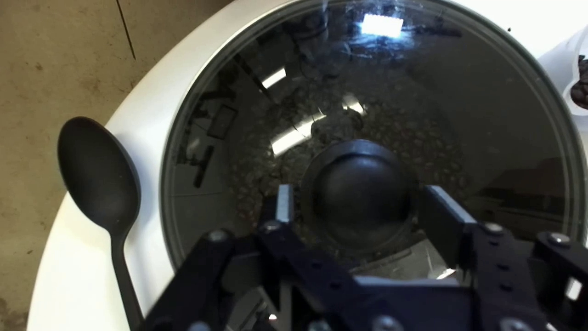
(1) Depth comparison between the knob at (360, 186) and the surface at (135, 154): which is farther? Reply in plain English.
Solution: Of the two, the knob at (360, 186) and the surface at (135, 154), the farther is the surface at (135, 154).
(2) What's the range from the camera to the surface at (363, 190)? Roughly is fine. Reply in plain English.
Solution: The photo places the surface at (363, 190) at a depth of 161 mm.
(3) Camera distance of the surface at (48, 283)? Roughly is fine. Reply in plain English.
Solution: Seen from the camera, the surface at (48, 283) lies at a depth of 368 mm.
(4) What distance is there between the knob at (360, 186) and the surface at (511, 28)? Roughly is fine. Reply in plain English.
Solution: Measured in 3D, the distance from the knob at (360, 186) to the surface at (511, 28) is 242 mm.
